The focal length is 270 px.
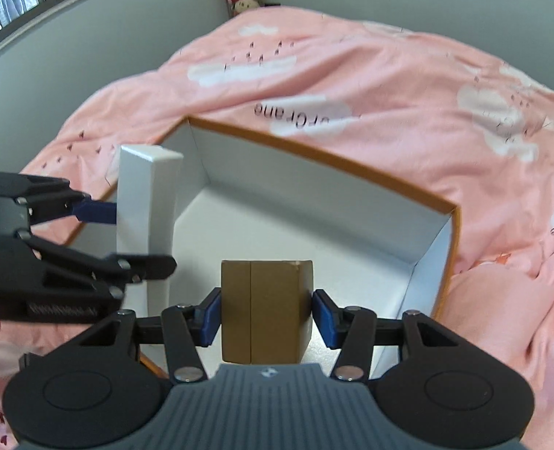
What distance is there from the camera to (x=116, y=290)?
122 mm

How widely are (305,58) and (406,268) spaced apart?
1.331 ft

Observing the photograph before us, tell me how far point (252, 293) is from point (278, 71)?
43.6cm

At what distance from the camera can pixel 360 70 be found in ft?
1.250

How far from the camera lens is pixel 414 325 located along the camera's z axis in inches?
3.04

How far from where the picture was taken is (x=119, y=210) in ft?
0.597

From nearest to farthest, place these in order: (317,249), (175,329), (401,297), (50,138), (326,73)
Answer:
1. (175,329)
2. (401,297)
3. (317,249)
4. (326,73)
5. (50,138)

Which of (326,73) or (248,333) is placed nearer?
(248,333)

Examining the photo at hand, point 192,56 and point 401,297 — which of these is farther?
point 192,56

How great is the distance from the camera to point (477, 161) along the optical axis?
12.06 inches

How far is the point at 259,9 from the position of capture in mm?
753

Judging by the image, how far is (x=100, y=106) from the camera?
0.444 metres

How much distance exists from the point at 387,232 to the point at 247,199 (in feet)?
0.589

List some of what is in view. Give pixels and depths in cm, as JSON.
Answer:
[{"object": "white box", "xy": [147, 218], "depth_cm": 16.3}, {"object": "pink bedcover", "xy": [402, 94], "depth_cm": 36.0}, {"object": "small brown cardboard box", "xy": [263, 309], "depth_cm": 12.3}]

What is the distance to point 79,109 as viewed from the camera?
444 mm

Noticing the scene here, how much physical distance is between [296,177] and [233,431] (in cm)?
25.7

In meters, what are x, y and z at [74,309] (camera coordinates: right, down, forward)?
(-0.095, 0.039, 0.098)

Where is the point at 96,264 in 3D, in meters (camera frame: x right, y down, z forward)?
(-0.098, 0.021, 0.124)
